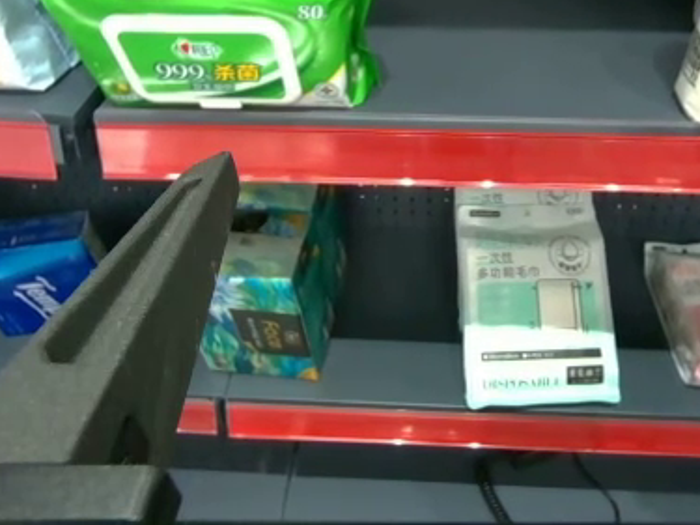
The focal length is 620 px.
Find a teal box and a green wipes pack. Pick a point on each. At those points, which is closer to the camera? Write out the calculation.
Teal box: pixel (267, 333), depth ~ 63.5 cm
Green wipes pack: pixel (213, 25), depth ~ 36.6 cm
Depths: 36.6 < 63.5
Answer: green wipes pack
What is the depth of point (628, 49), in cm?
50.3
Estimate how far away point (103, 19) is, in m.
0.365
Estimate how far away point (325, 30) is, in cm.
37.5
